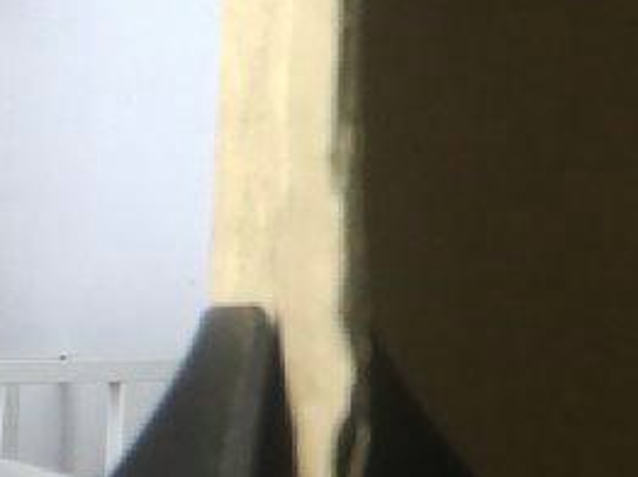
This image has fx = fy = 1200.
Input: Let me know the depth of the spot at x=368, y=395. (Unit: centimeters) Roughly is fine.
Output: The camera is 10 centimeters from the spot at x=368, y=395.
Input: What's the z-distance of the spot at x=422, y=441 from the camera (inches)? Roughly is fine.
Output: Close to 4 inches.
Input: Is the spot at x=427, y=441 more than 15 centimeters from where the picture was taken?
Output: No.
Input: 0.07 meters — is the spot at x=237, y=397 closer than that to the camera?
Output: No.
